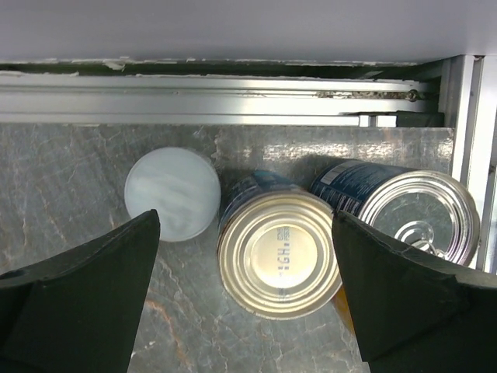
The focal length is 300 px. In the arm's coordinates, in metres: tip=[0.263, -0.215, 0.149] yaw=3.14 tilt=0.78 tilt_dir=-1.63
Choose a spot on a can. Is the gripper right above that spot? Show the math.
Can: at (423, 209)
Where the gripper would land: (242, 210)
Error right in the image: about 0.116 m
Error up in the image: about -0.003 m
Image right, in the arm's axes = (cos(yaw), sin(yaw)) = (cos(3.14), sin(3.14)) = (-1.000, 0.002)
Image up, in the arm's axes = (-sin(yaw), cos(yaw)) = (-0.002, -1.000)
Move = error right * image right + error up * image up = 0.116 * (-1.000, 0.002) + (-0.003) * (-0.002, -1.000) = (-0.116, 0.003) m
Target = tip + move = (0.263, -0.215) + (-0.116, 0.003) = (0.147, -0.212) m
Distance to move = sqrt((-0.116)^2 + 0.003^2) = 0.116 m
Lined up (within 0.02 m)? 0.116 >= 0.02, so no
